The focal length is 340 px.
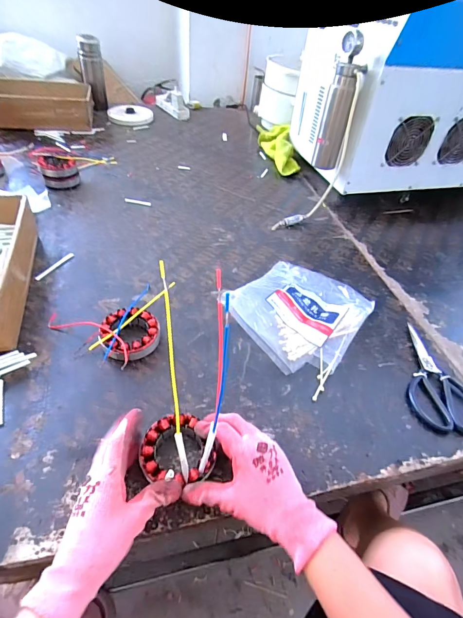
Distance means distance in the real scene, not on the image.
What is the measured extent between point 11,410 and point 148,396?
169mm

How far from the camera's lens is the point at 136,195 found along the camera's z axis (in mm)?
852

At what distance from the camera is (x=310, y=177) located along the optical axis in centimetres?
101.2

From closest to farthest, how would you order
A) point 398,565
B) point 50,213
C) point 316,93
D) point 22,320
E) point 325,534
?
point 325,534, point 398,565, point 22,320, point 50,213, point 316,93

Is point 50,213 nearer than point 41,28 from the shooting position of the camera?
Yes

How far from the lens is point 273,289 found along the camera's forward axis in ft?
1.89

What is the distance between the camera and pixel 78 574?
26.9cm

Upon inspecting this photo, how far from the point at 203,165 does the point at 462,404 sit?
880 millimetres

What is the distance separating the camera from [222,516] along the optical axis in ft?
1.22

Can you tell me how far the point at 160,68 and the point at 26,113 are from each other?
96.9 cm

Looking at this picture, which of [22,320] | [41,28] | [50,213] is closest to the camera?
[22,320]

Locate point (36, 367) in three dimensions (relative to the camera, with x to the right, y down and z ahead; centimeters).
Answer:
(-27.3, 8.2, 47.3)

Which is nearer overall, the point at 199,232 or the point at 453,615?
the point at 453,615

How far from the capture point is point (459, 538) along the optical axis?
0.85 m

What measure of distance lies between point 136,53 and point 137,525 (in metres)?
2.01

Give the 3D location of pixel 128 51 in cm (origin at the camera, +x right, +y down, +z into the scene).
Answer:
(-50.4, -125.2, 164.3)

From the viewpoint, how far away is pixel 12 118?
1.01 m

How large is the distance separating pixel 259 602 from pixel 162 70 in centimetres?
213.3

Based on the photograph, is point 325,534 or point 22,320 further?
point 22,320

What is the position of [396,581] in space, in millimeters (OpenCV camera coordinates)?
(164, 270, 334)

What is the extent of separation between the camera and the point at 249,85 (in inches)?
53.72

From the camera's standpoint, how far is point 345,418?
468 mm

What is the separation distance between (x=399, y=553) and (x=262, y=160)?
1026mm
